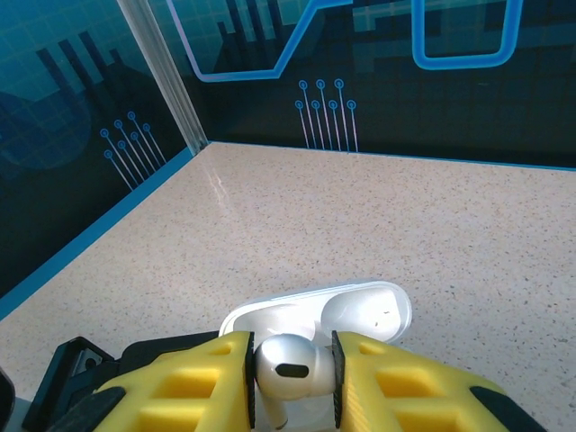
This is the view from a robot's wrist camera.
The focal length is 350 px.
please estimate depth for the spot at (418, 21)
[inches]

19.5 in.

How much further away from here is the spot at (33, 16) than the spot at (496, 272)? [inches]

Just about 7.3 in.

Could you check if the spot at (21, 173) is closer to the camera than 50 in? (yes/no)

Yes.

